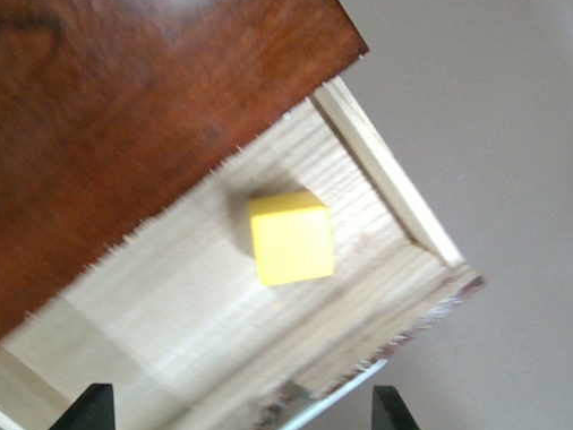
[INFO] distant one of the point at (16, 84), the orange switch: Not found.
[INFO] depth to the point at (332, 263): 0.289 metres.
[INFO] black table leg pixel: Black table leg not visible.
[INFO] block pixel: (290, 238)
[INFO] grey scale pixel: Not in frame.
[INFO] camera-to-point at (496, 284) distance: 0.490 metres.
